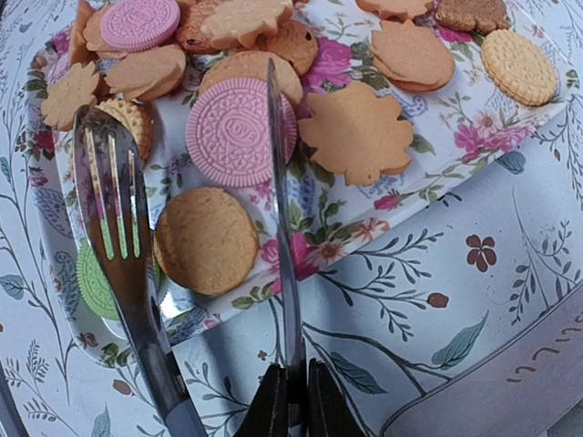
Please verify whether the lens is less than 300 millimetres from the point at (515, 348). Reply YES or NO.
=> YES
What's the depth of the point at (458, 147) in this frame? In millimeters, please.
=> 123 millimetres
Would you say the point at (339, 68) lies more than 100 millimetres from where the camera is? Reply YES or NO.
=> YES
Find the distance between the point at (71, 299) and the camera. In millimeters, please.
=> 112 millimetres
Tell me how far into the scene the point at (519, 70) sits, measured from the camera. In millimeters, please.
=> 118 millimetres
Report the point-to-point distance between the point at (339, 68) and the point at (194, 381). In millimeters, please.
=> 154 millimetres
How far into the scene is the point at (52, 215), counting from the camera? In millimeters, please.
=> 124 millimetres
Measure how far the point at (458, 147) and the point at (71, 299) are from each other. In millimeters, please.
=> 187 millimetres
